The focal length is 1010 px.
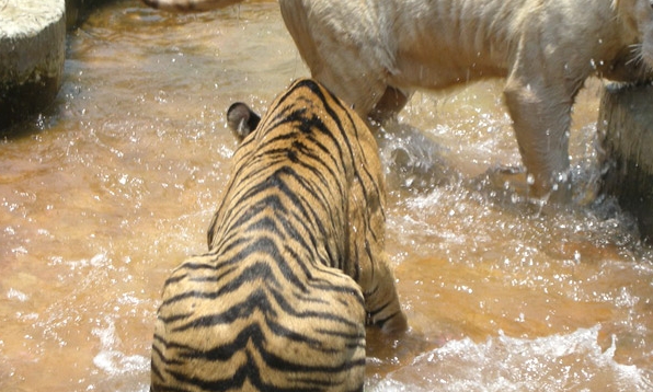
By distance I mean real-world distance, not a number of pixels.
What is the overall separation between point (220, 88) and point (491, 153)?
6.65 ft

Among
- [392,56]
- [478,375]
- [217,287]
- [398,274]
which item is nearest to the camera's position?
[217,287]

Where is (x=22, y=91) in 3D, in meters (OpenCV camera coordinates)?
(-1.83, -0.63, 6.12)

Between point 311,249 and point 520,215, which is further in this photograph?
point 520,215

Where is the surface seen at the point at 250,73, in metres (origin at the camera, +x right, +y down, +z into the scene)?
(-0.56, -0.90, 7.45)

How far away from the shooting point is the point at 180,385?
9.45 ft

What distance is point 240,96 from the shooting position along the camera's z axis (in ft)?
23.0

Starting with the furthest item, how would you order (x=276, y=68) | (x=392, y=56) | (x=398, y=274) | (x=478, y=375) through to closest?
(x=276, y=68) > (x=392, y=56) > (x=398, y=274) > (x=478, y=375)

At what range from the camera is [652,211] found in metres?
5.06

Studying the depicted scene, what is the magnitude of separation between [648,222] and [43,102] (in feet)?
12.2

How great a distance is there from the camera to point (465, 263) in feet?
16.2

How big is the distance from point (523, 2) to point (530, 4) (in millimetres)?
70

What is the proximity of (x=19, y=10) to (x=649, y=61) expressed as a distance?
147 inches

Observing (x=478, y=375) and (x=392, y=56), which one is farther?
(x=392, y=56)

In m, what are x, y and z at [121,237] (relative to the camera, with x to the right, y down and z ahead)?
(-1.00, 0.20, 4.97)

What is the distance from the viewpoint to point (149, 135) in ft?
20.5

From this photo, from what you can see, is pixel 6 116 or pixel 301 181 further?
pixel 6 116

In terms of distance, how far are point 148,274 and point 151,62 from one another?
3.26 m

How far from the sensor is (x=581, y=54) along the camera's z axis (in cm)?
513

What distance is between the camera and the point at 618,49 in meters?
5.16

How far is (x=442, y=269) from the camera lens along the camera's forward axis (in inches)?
191

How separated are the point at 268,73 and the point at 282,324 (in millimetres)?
4833

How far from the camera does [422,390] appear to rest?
385 cm
